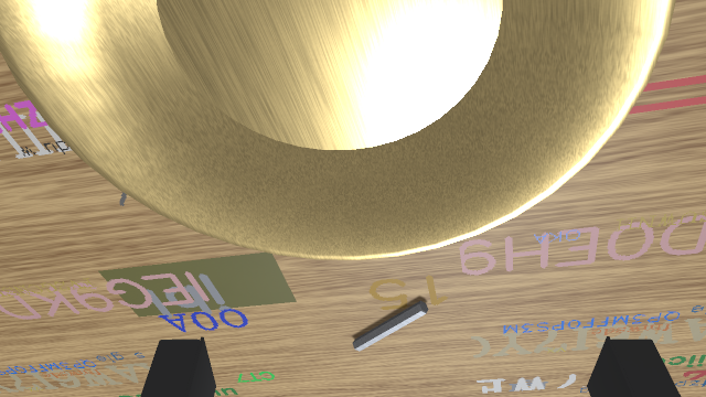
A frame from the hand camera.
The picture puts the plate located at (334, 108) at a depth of 18.6 cm.
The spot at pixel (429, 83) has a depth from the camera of 17.8 cm.
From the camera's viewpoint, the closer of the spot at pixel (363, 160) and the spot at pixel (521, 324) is the spot at pixel (363, 160).
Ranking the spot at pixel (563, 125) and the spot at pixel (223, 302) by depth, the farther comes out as the spot at pixel (223, 302).
